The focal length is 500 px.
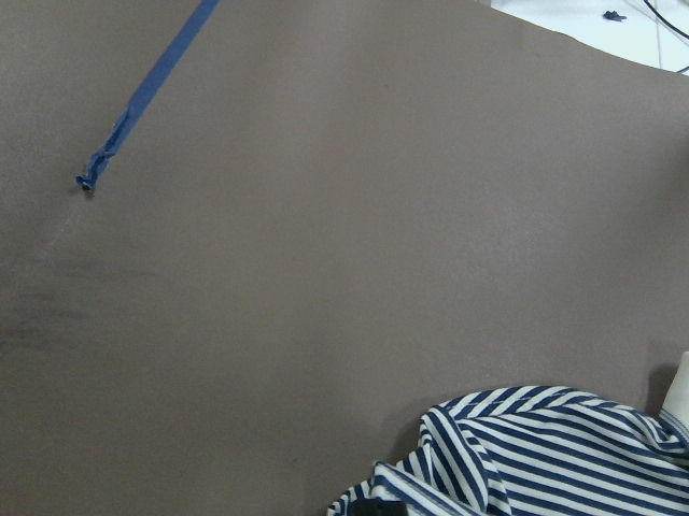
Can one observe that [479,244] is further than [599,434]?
Yes

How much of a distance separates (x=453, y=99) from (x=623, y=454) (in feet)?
0.714

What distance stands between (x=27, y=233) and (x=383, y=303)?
0.164 m

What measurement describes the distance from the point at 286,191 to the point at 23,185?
0.122 meters

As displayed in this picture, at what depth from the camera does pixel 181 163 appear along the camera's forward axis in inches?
9.99

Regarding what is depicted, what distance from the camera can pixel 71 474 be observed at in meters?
0.184

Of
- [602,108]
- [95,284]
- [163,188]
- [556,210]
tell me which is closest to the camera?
[95,284]

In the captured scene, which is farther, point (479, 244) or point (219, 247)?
point (479, 244)

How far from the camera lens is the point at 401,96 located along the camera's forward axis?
12.10 inches

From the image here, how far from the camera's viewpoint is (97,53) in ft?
0.904

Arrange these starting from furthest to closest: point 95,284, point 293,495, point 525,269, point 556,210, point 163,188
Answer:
1. point 556,210
2. point 525,269
3. point 163,188
4. point 95,284
5. point 293,495

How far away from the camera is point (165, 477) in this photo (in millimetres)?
189

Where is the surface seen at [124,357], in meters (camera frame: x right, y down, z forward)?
(-0.091, 0.040, 0.206)

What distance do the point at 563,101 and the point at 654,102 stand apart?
7.7 cm

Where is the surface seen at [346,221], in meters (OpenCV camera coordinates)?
(0.001, -0.020, 0.258)

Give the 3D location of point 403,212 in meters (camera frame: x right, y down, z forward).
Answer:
(0.031, -0.026, 0.268)

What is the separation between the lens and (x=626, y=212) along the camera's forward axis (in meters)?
0.301

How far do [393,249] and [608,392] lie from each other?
0.126 metres

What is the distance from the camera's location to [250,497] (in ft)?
0.631

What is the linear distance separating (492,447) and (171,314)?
0.150m

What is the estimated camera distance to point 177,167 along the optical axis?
0.829ft

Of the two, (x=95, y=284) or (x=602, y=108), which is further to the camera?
(x=602, y=108)

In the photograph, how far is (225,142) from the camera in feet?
0.871
